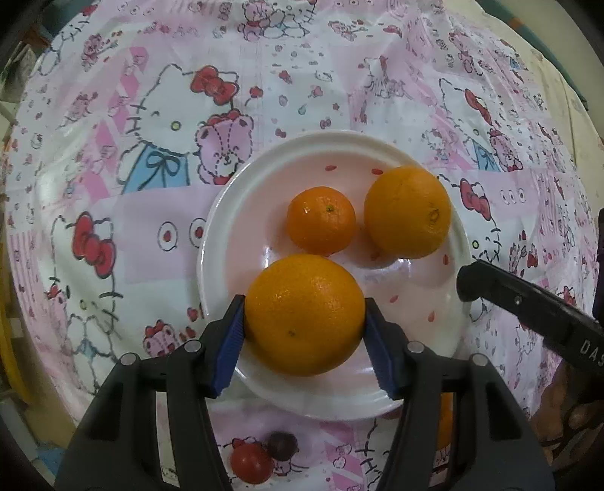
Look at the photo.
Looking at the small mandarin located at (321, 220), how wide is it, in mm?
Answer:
Approx. 44mm
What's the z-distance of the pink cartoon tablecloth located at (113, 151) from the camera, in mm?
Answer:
Approx. 123mm
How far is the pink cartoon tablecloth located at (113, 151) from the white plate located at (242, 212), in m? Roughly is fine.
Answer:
Approx. 0.12m
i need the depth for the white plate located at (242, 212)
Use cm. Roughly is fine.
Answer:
Approx. 14cm
